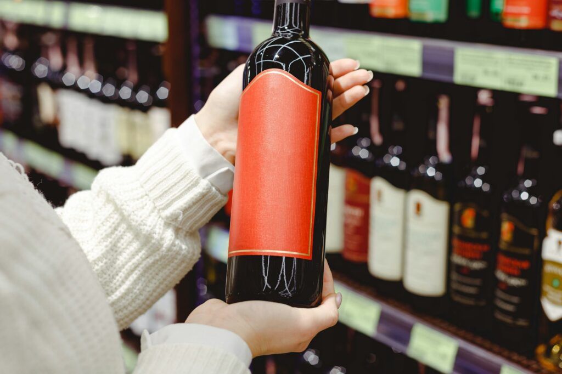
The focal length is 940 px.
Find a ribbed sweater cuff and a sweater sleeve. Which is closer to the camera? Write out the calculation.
Ribbed sweater cuff: pixel (188, 360), depth ≈ 68.1 cm
Sweater sleeve: pixel (142, 225), depth ≈ 90.0 cm
Compare the depths: 68.1 < 90.0
Closer: ribbed sweater cuff
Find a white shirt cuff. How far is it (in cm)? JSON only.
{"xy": [199, 339], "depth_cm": 70.0}
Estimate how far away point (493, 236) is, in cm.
100.5
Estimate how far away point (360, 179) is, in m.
1.11
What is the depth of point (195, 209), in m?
0.90
